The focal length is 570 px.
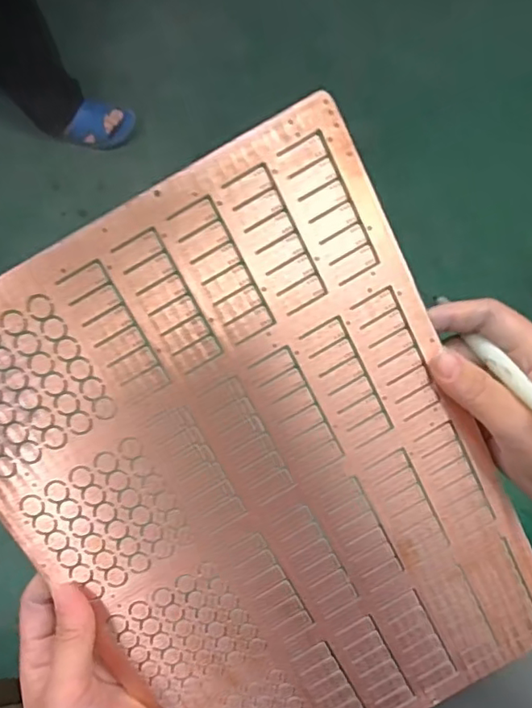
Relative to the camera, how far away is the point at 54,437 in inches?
10.93

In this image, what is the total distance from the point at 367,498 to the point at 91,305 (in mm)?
176

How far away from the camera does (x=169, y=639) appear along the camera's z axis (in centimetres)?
29.2

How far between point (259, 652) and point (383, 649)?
0.245ft

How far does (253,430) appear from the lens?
0.296 metres

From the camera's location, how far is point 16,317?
0.272 m

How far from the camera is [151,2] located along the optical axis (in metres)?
1.711

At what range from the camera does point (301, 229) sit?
0.295 metres

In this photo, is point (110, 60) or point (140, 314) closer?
point (140, 314)

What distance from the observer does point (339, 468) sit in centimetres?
30.5

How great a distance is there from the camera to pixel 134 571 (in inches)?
11.29

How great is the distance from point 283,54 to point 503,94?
0.595 m

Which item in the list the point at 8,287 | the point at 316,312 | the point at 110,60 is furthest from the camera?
the point at 110,60

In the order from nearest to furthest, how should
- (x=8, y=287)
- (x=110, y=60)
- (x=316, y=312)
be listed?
1. (x=8, y=287)
2. (x=316, y=312)
3. (x=110, y=60)

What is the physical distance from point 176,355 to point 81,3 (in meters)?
1.740

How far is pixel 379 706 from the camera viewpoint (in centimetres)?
31.5

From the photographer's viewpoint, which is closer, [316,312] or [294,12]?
[316,312]

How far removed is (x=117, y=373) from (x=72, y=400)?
0.026 metres

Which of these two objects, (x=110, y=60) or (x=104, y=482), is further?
(x=110, y=60)

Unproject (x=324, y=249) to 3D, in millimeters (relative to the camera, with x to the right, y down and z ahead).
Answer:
(28, -48, 297)

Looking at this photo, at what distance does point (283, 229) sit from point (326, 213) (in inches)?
0.90

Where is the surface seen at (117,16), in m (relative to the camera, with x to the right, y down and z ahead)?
(-0.402, -0.867, 1.689)

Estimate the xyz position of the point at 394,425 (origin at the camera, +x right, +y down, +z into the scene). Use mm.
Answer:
(69, 41, 309)
